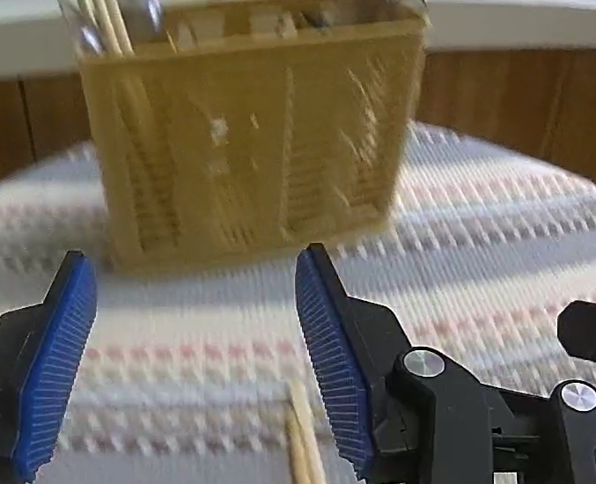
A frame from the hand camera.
**What distance separates the spot at pixel 352,202 from the camera, in centimeters? No need to be exact. Return JSON.**
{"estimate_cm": 33}

**At what distance from the camera does the spot at pixel 209,319 appear, in centimeters? No need to be exact. Return JSON.**
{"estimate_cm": 30}

**Determine whether the spot at pixel 189,11 or the spot at pixel 196,68 is closer to the camera. Return JSON.**
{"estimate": "spot at pixel 196,68"}

**Kindly provide the distance between the spot at pixel 189,11 and the spot at pixel 312,377. Answer in centimeters. No need to be exact. Return JSON.**
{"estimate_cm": 21}

**Is the spot at pixel 155,91 in front of the spot at pixel 312,377, as seen from the camera? Return JSON.**
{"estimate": true}

**Work out how far the spot at pixel 196,68 is from the spot at pixel 209,319. Answer in centimeters. No need to be exact. Return JSON.**
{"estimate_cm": 14}

**What's the range from the camera to the spot at pixel 498,22, in centimeters? No need to be exact. Return JSON.**
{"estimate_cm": 48}

